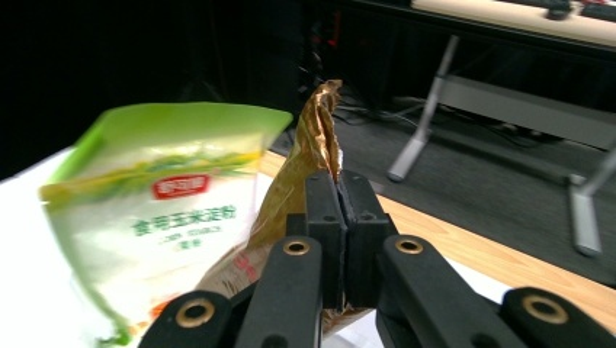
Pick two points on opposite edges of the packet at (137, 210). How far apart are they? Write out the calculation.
Actual size ≈ 15.7 cm
Edges: (73, 268), (254, 107)
Size in pixels = √((254 - 73)² + (268 - 107)²) = 242 px
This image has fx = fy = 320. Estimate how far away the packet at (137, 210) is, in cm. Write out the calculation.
Depth = focal length · actual size / size in pixels = 320 · 15.7 / 242 = 20.8 cm
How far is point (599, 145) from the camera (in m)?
1.374
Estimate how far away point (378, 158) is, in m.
1.586
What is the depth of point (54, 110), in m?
1.062
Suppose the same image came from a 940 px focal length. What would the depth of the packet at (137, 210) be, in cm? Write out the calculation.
Depth = focal length · actual size / size in pixels = 940 · 15.7 / 242 = 61.0 cm
